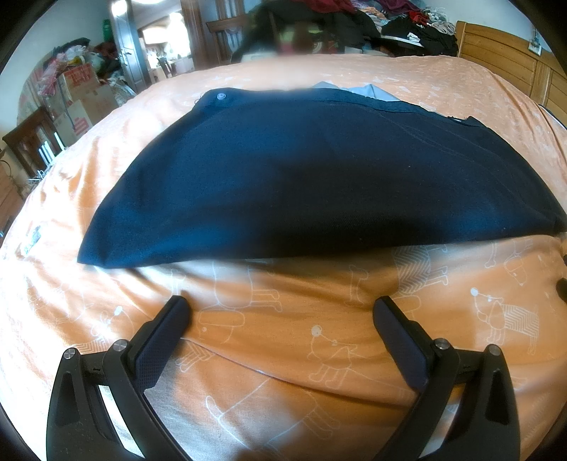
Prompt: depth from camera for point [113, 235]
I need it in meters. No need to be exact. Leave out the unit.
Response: 0.11

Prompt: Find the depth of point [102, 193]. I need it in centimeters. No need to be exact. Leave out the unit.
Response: 17

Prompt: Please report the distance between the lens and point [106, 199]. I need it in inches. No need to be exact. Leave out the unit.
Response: 5

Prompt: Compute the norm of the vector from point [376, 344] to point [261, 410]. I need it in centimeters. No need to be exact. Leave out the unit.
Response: 6

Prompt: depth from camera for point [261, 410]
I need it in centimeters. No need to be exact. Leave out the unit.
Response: 7

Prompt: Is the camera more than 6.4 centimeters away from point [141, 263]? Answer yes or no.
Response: yes

